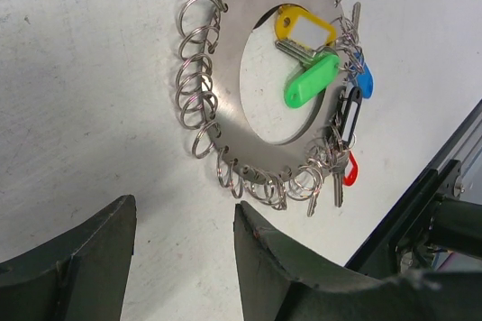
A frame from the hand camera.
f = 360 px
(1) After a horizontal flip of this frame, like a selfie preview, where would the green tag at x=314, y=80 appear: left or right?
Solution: left
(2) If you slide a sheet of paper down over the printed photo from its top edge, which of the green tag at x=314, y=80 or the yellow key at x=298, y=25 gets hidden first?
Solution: the yellow key
